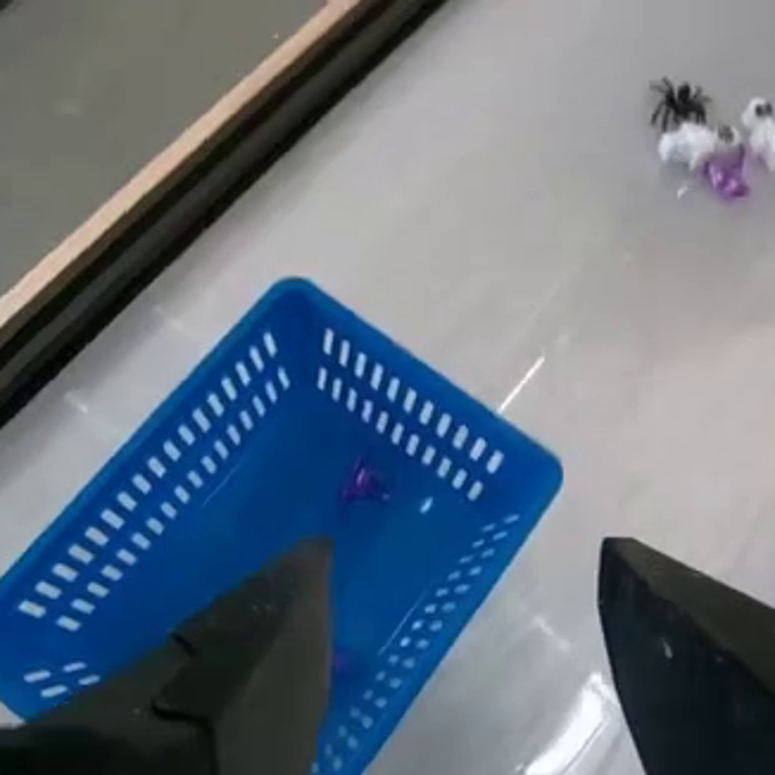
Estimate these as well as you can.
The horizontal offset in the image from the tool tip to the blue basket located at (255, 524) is 63mm to the left.
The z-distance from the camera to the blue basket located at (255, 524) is 283mm.
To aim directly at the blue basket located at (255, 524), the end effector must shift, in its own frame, down.
